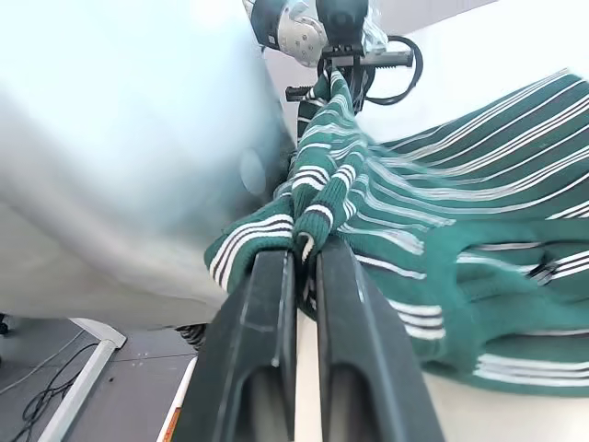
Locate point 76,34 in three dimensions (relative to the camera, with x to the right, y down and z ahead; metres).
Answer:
(-0.104, -0.093, 0.129)

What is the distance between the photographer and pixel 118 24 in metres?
0.142

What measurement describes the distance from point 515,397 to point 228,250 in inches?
6.70

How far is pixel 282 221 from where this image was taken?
0.093 meters

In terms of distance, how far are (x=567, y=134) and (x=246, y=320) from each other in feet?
1.027

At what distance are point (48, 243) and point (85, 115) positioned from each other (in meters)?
0.072

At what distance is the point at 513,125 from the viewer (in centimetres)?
27.1

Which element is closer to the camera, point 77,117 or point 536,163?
point 77,117

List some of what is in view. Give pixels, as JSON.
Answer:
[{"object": "white metal leg", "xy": [88, 376]}]

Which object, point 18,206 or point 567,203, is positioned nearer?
point 18,206

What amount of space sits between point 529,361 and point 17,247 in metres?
0.286

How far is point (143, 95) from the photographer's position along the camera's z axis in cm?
15.5

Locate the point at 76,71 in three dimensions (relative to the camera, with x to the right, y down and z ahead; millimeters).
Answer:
(-104, -76, 130)

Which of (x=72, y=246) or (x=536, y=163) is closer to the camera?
(x=72, y=246)

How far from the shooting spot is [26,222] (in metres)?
0.137

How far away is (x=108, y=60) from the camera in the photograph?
0.140m

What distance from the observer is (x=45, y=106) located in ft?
0.390

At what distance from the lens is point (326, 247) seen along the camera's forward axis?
0.079 metres
